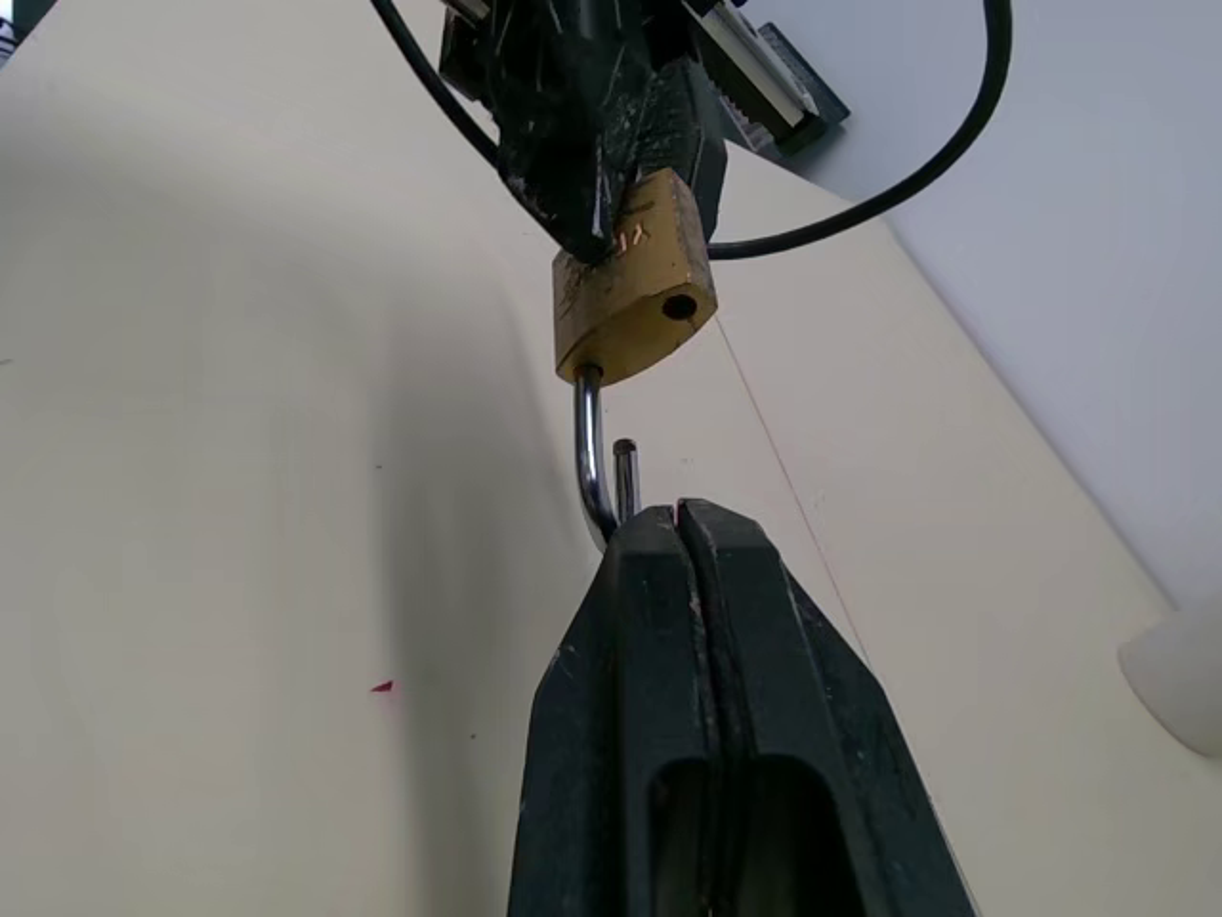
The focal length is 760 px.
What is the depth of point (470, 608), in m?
0.231
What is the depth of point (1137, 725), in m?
0.407
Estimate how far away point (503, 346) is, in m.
0.319
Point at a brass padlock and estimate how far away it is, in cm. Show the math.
Location: (634, 285)
Edges: (556, 355), (699, 229)
Span in pixels = sqrt((699 - 556)^2 + (355 - 229)^2) = 191 px
True span: about 3.1 cm
Distance = focal length * true span / span in pixels = 760 * 3.1 / 191 = 12.3 cm
